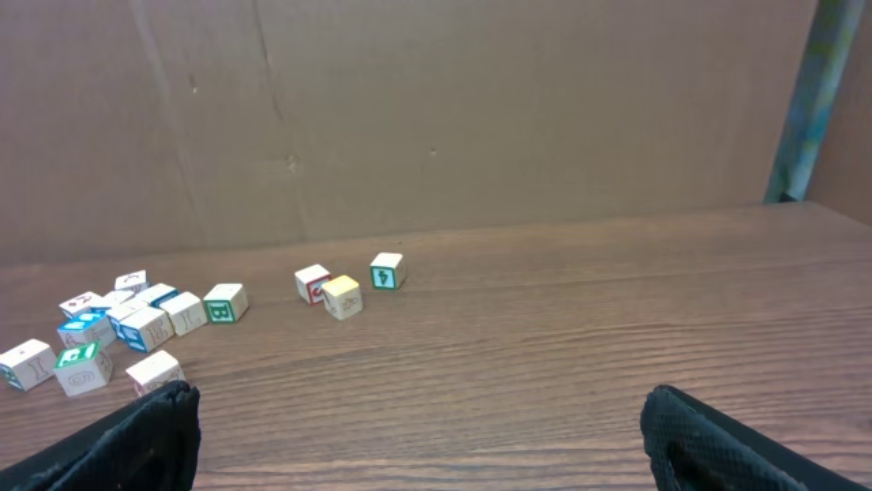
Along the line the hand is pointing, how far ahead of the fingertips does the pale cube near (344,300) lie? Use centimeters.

31.3 centimeters.

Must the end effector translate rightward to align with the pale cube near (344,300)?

No.

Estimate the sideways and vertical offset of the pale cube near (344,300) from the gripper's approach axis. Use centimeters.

Left: 9.2 centimeters, down: 16.8 centimeters.

